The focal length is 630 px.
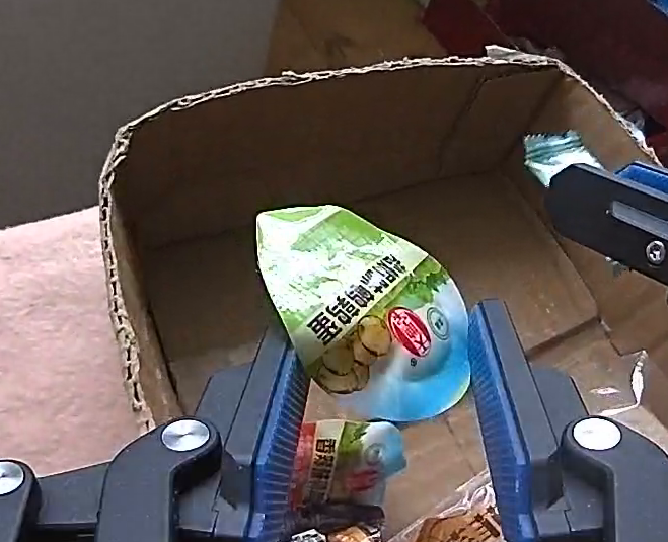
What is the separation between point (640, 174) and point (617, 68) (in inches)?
19.51

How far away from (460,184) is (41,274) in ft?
0.526

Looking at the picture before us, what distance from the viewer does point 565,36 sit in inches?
23.09

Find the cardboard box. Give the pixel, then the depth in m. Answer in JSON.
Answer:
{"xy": [302, 112], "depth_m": 0.181}

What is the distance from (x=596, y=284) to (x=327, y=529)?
0.443 feet

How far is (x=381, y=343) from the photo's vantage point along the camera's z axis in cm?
11.0

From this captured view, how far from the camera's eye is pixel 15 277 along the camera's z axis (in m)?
0.189

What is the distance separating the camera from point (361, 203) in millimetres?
230

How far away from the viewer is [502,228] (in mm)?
236

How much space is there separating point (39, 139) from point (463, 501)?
0.740 metres

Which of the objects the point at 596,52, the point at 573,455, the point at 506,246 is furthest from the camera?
the point at 596,52

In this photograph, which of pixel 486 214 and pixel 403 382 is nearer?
pixel 403 382

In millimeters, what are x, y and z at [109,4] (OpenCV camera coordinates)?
(-250, -277, 601)

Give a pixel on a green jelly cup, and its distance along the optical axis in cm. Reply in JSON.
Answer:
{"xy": [368, 315], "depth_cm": 11.1}

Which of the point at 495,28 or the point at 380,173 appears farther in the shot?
the point at 495,28

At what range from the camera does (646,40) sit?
1.716 ft

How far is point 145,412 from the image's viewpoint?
0.121 m

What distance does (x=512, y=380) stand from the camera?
0.309 feet

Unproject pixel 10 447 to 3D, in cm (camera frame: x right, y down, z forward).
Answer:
(-9.6, 5.6, 16.4)
